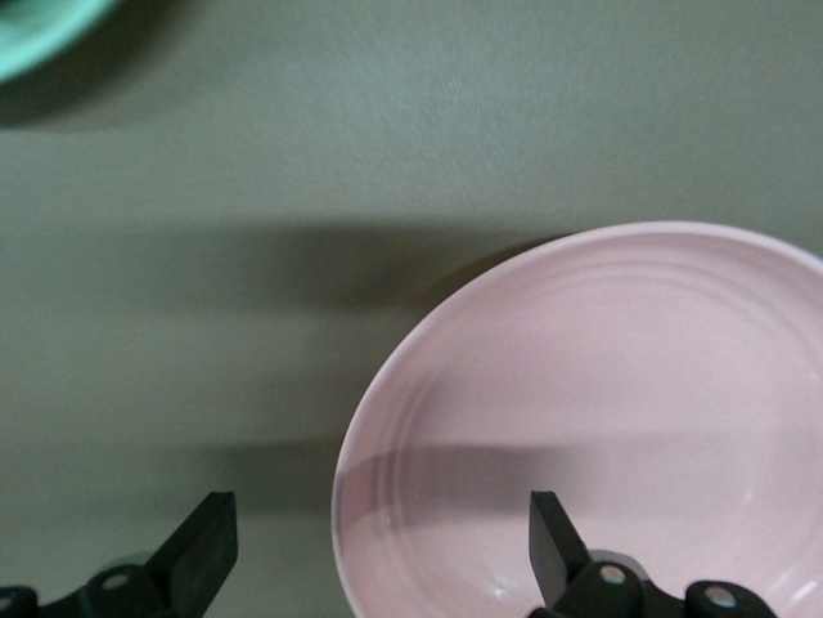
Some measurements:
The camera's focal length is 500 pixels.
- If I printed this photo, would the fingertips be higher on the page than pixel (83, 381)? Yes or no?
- No.
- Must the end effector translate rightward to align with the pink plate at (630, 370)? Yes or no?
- Yes
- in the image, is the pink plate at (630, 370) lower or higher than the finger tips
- The pink plate at (630, 370) is higher in the image.
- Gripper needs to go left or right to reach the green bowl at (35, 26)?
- That's left.
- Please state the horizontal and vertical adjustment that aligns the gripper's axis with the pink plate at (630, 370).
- Go 3.3 in to the right and 1.7 in up.
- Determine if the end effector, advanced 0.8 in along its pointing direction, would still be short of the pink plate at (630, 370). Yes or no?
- No
